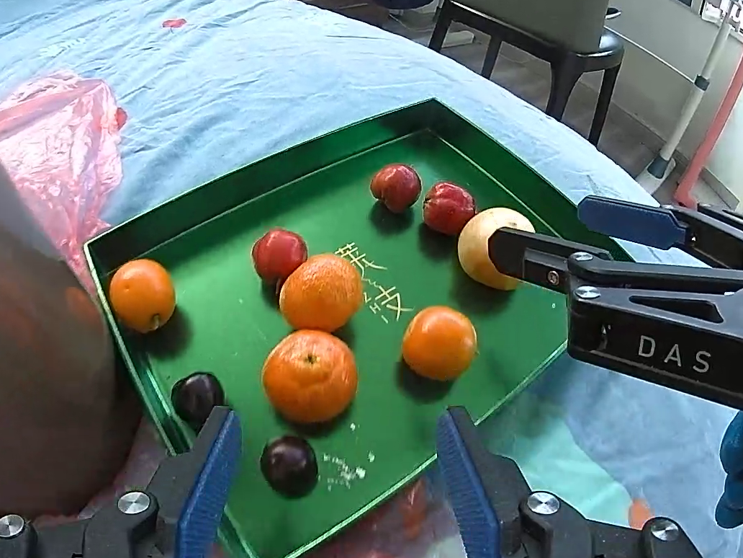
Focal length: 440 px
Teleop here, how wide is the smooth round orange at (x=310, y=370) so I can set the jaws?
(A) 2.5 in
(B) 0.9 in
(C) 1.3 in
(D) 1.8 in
(D)
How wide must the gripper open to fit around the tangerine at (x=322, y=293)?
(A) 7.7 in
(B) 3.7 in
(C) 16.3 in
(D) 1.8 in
(D)
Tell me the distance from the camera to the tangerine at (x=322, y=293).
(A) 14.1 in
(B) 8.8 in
(B)
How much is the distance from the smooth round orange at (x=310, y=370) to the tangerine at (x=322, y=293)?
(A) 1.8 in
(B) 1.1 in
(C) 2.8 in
(A)
